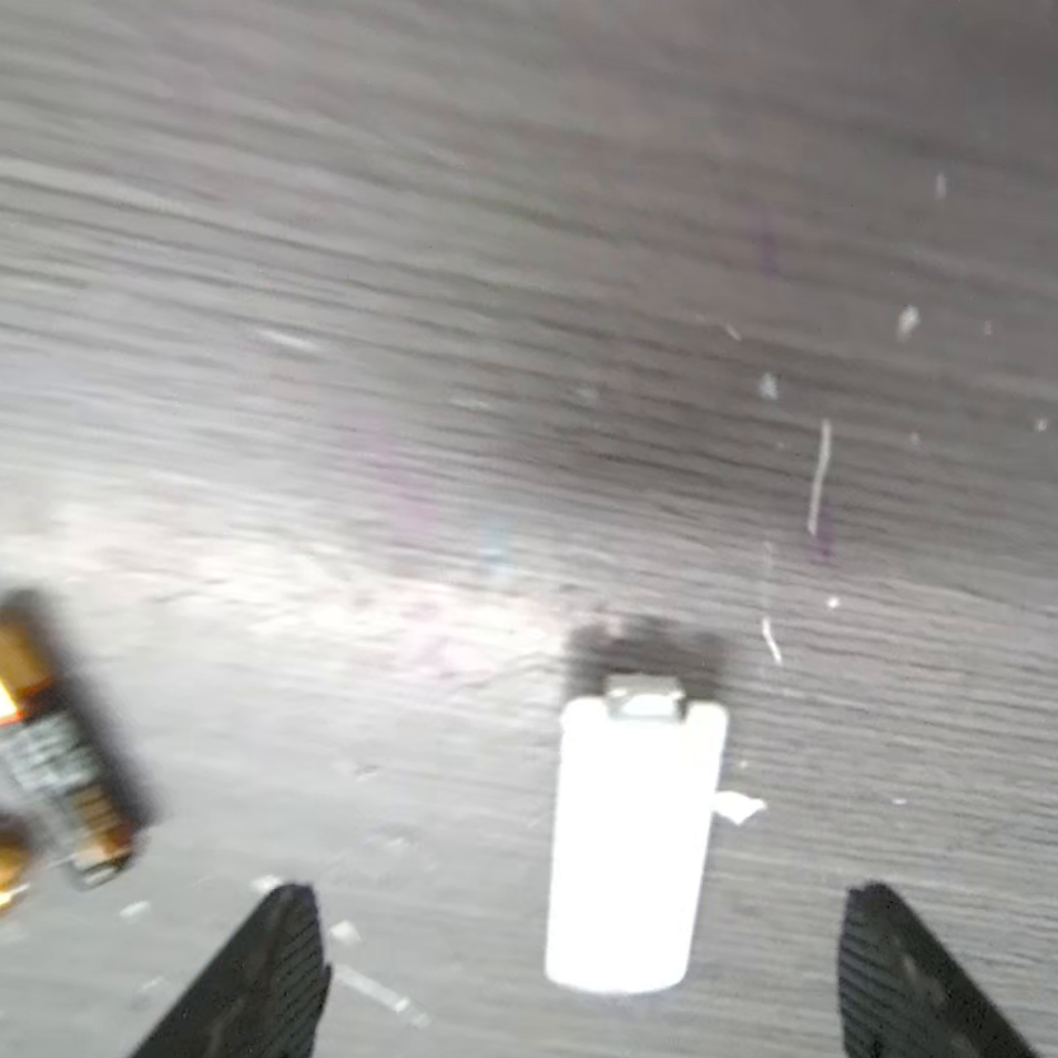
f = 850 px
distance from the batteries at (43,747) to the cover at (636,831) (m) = 0.09
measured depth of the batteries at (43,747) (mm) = 131
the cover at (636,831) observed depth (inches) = 5
